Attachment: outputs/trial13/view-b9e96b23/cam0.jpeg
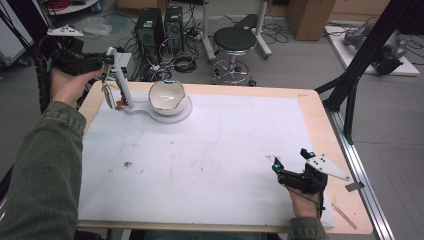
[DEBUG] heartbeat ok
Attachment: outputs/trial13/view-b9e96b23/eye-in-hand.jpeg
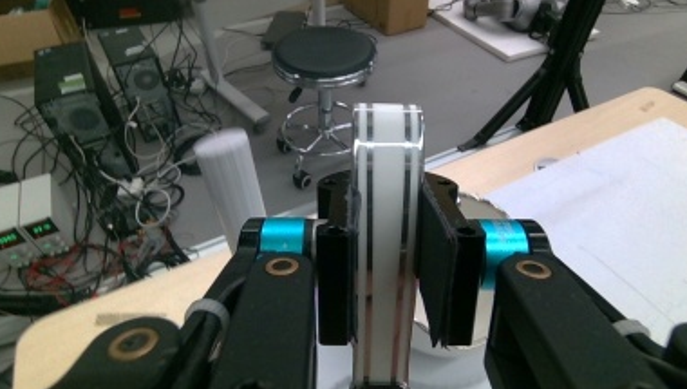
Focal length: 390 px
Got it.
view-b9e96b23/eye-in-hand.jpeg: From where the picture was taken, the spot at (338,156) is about 149.9 cm away.
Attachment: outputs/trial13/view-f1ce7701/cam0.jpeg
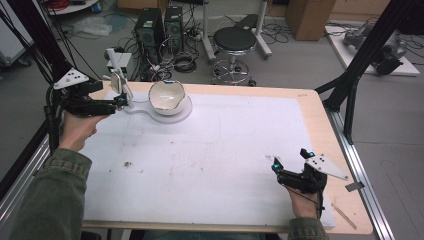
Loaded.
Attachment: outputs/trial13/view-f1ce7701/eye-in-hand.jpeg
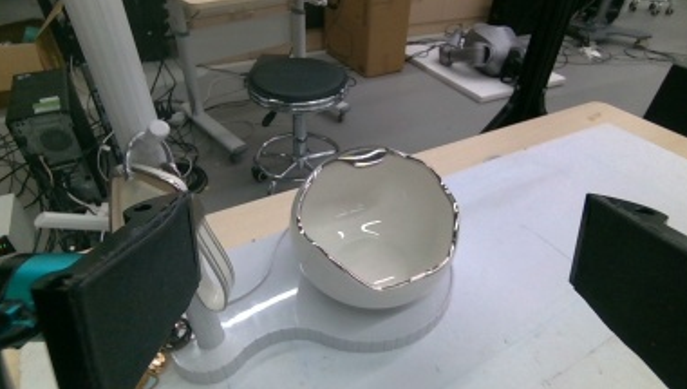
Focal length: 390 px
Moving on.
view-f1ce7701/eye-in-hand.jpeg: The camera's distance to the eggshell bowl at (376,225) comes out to 37.0 cm.
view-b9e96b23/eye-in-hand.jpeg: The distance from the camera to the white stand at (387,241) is 8.6 cm.
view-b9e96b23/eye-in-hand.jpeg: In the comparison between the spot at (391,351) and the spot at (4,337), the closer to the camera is the spot at (391,351).
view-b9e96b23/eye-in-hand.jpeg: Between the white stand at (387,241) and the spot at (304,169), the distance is 138.3 cm.
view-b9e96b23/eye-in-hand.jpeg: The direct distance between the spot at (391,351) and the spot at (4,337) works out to 129.3 cm.
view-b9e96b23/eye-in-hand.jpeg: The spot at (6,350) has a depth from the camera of 96.1 cm.
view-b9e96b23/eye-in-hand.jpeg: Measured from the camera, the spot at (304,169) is 145.7 cm away.
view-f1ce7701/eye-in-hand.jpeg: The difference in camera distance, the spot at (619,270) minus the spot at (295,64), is -122.7 cm.
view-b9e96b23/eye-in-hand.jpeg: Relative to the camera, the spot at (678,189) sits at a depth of 49.3 cm.
